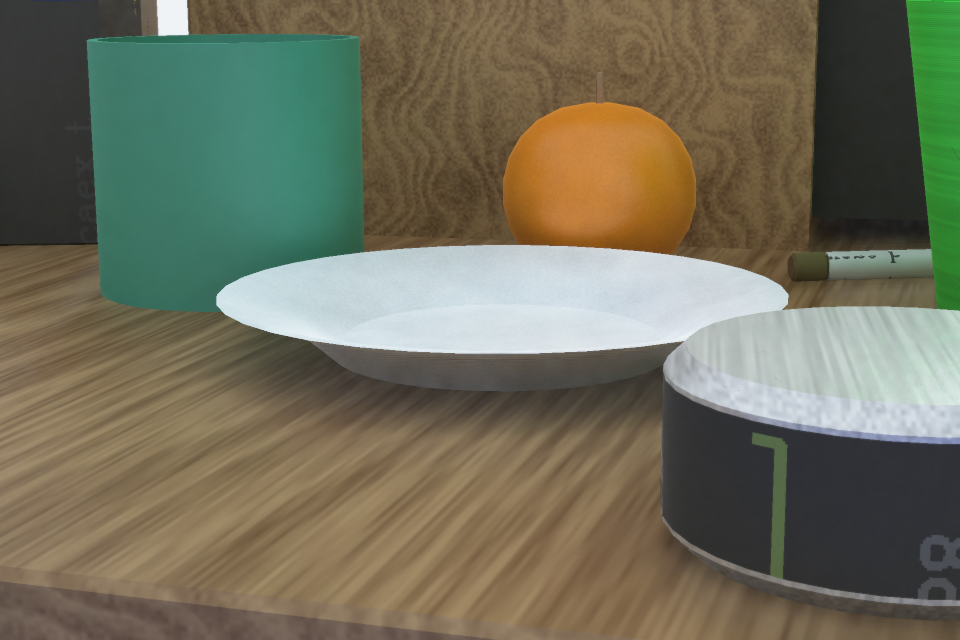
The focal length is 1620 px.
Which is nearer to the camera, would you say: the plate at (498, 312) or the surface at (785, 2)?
plate at (498, 312)
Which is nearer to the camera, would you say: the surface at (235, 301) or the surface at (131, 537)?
surface at (131, 537)
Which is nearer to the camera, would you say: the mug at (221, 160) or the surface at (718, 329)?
surface at (718, 329)
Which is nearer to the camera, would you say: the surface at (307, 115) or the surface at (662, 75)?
surface at (307, 115)
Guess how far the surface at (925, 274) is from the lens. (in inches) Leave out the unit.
21.4
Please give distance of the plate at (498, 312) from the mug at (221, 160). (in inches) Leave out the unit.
3.8
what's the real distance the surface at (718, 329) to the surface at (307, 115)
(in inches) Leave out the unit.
8.9
